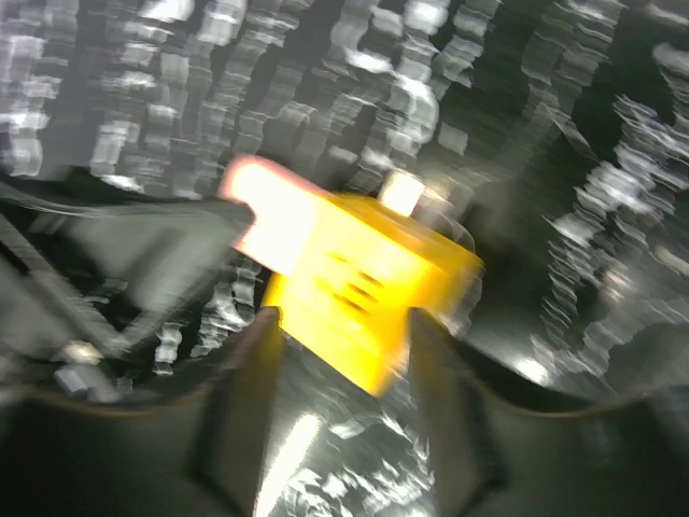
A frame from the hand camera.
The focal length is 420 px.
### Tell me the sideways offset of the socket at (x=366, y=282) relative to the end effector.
right: 0.8 centimetres

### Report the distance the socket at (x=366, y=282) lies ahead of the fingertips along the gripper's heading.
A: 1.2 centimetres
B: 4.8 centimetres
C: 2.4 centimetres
A

